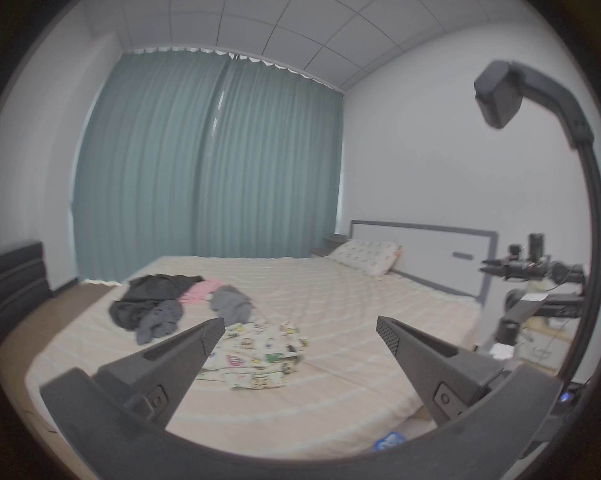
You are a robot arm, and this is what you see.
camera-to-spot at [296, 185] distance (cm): 190
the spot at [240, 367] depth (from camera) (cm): 33
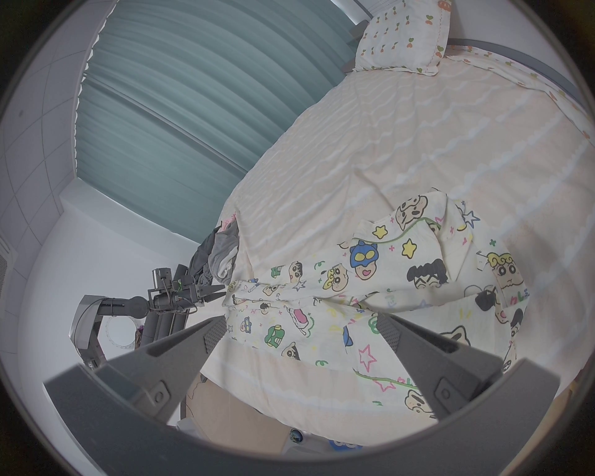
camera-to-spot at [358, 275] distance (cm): 20
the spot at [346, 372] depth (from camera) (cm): 17
